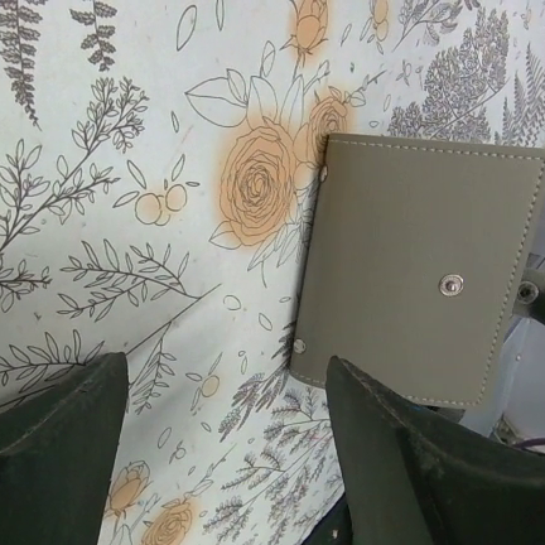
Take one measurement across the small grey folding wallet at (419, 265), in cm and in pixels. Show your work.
Physical span ≈ 7.8 cm
Edge pixels: (310, 246), (518, 283)
Span in the image = √((518 - 310)² + (283 - 246)²) = 211 px
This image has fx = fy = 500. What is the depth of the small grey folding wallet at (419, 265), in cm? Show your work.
Depth = focal length · physical span / span in the image = 500 · 7.8 / 211 = 18.5 cm
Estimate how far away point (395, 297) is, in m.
0.194
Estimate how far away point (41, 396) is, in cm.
10.5
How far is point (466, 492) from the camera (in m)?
0.063
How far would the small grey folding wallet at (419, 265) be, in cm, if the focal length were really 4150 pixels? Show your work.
Depth = focal length · physical span / span in the image = 4150 · 7.8 / 211 = 153.4 cm
